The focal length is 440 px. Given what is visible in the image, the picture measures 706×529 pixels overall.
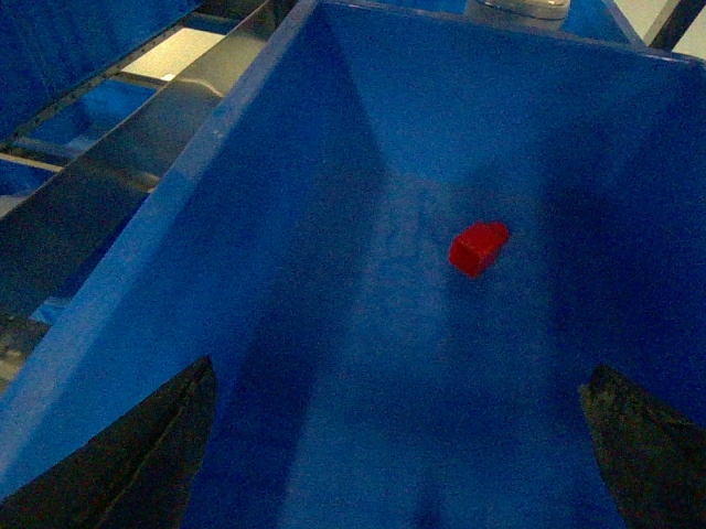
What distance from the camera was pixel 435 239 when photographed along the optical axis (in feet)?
1.465

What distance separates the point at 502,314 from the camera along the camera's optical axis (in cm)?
39.5

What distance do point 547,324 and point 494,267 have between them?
0.242 feet

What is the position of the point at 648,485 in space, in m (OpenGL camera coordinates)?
(0.053, -0.039, -0.080)

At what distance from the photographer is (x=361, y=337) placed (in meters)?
0.367

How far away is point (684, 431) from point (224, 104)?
26.6cm

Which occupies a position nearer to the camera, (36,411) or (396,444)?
(36,411)

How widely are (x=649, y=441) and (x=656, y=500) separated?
1.0 centimetres

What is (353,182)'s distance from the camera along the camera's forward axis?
19.29 inches

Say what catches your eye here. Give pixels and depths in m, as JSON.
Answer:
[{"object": "red block", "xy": [478, 246], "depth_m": 0.401}]

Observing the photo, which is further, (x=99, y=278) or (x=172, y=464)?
(x=99, y=278)

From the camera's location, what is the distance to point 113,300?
0.553ft

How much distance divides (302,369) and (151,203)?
184 mm

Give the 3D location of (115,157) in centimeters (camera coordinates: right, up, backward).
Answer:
(-24.7, 11.9, -44.4)

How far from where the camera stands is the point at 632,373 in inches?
14.40

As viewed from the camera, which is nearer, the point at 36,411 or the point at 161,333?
the point at 36,411

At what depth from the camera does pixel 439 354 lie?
0.363 m

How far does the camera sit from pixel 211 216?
0.785 ft
